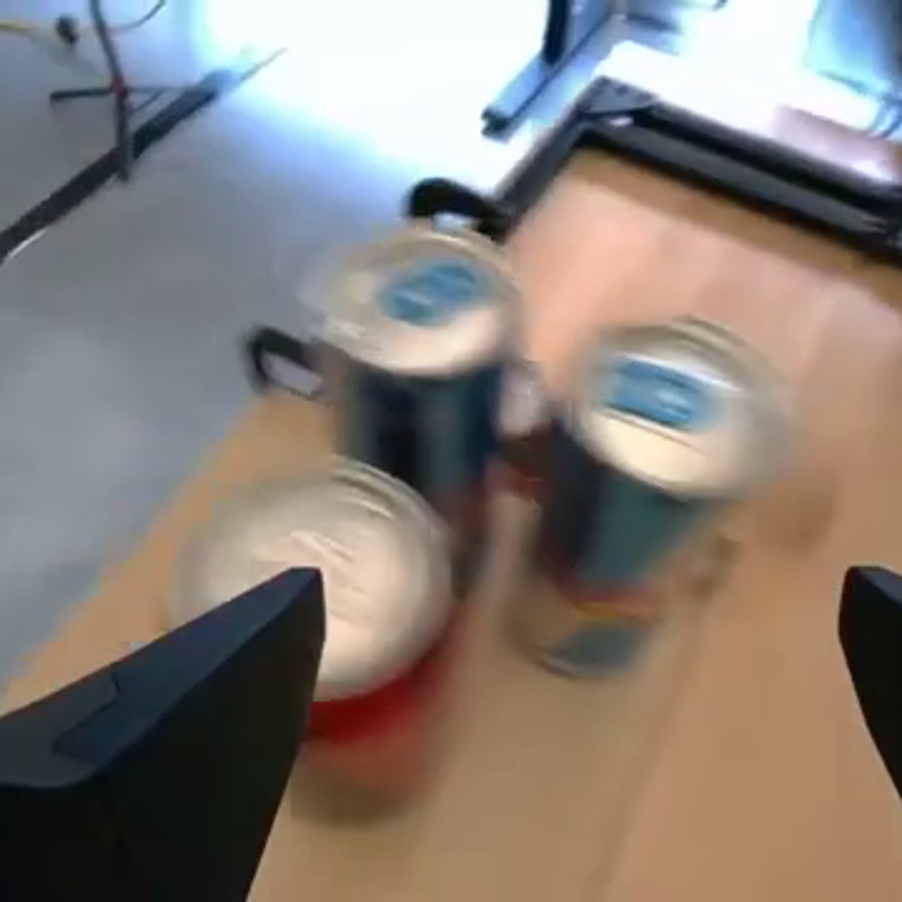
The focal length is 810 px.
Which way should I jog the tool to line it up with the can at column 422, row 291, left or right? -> My answer: left.
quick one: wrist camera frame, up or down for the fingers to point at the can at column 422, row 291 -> In the picture, up.
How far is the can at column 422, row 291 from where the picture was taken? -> Estimated at 7.8 inches.
